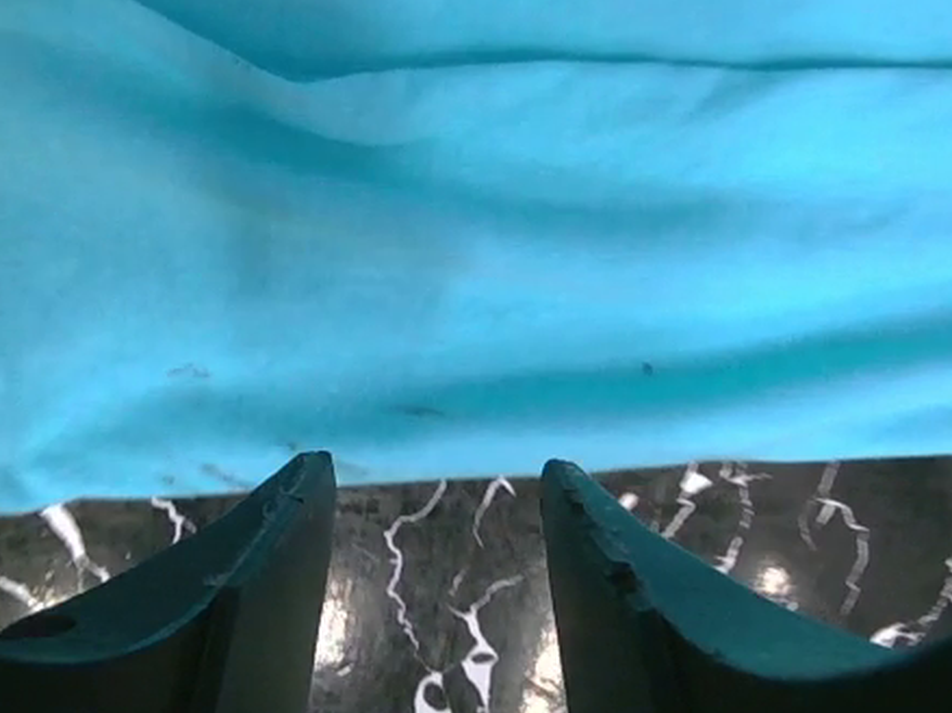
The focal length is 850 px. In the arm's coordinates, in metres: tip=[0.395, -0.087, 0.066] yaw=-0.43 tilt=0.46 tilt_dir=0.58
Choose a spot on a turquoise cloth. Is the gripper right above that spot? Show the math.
Turquoise cloth: pixel (417, 159)
Spot straight below the gripper: (381, 350)
Error right in the image ≈ 0.009 m
Error up in the image ≈ 0.044 m
Image right, in the arm's axes = (cos(yaw), sin(yaw)) = (cos(-0.43), sin(-0.43)) = (0.909, -0.417)
Image up, in the arm's axes = (-sin(yaw), cos(yaw)) = (0.417, 0.909)
Move = error right * image right + error up * image up = 0.009 * (0.909, -0.417) + 0.044 * (0.417, 0.909) = (0.027, 0.036) m
Goal = tip + move = (0.395, -0.087) + (0.027, 0.036) = (0.422, -0.051) m
Distance to move = sqrt(0.027^2 + 0.036^2) = 0.045 m
Lined up (within 0.02 m)? 0.045 >= 0.02, so no
